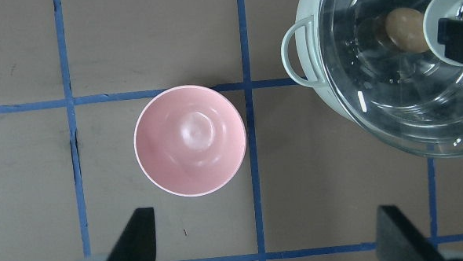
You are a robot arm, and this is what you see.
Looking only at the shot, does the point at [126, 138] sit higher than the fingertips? Yes
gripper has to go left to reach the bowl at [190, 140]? Yes
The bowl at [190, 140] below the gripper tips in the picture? No
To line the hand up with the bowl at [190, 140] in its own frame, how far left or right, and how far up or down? 0.072 m left and 0.050 m down
